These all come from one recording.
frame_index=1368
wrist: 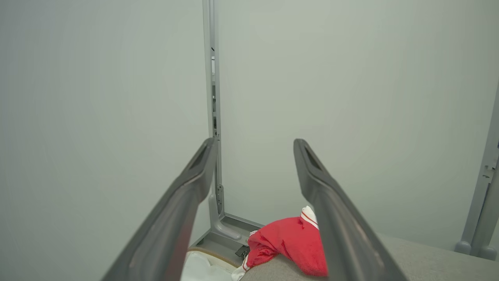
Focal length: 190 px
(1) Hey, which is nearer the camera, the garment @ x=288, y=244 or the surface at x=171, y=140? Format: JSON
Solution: {"answer": "garment @ x=288, y=244"}
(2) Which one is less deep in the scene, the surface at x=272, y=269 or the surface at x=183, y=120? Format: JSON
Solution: {"answer": "surface at x=272, y=269"}
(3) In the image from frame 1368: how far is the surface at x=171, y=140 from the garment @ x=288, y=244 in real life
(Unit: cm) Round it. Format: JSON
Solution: {"answer_cm": 49}
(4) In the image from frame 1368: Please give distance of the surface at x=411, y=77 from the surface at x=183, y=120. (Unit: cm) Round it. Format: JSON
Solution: {"answer_cm": 76}
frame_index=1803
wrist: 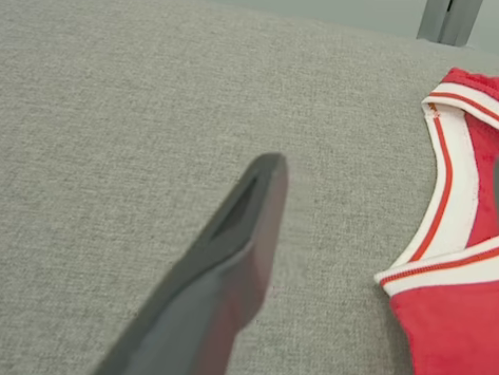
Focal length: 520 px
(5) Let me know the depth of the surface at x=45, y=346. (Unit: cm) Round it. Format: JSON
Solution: {"answer_cm": 19}
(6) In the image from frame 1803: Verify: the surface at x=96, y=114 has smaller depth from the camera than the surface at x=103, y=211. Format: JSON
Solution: {"answer": false}
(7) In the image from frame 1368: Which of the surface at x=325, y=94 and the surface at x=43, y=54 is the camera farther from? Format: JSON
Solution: {"answer": "surface at x=325, y=94"}
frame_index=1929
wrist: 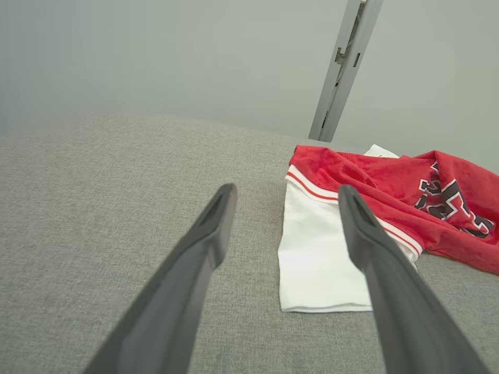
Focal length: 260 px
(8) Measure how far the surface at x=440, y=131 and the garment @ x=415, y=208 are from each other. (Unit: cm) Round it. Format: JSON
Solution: {"answer_cm": 66}
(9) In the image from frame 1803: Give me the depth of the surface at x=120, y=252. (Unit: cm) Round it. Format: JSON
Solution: {"answer_cm": 21}
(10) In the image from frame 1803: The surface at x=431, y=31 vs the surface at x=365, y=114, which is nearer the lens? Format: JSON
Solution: {"answer": "surface at x=365, y=114"}
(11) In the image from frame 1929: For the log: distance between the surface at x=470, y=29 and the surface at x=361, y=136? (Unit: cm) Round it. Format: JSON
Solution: {"answer_cm": 38}
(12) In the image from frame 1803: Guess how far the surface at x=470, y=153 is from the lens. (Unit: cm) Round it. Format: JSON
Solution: {"answer_cm": 26}
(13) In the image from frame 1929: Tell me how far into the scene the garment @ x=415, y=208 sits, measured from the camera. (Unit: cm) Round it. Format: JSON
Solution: {"answer_cm": 25}
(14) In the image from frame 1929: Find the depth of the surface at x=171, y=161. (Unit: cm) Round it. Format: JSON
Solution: {"answer_cm": 32}
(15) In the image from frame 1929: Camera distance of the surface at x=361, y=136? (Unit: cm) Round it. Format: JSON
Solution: {"answer_cm": 74}
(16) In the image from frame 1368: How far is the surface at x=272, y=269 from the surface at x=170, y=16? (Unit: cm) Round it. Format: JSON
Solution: {"answer_cm": 72}
